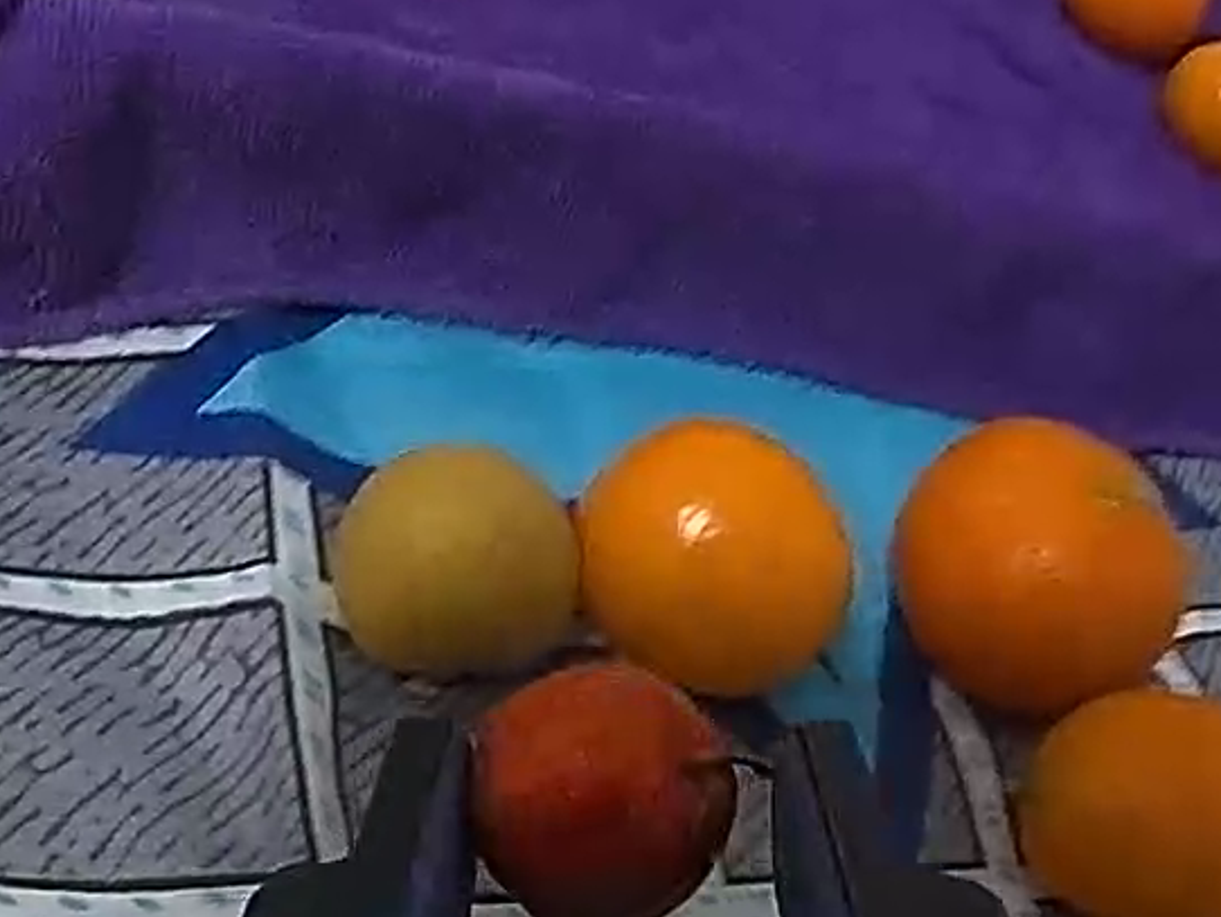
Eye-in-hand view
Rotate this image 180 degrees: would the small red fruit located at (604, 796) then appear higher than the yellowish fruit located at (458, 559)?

yes

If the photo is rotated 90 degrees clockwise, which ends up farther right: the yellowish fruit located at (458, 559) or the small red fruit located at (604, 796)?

the yellowish fruit

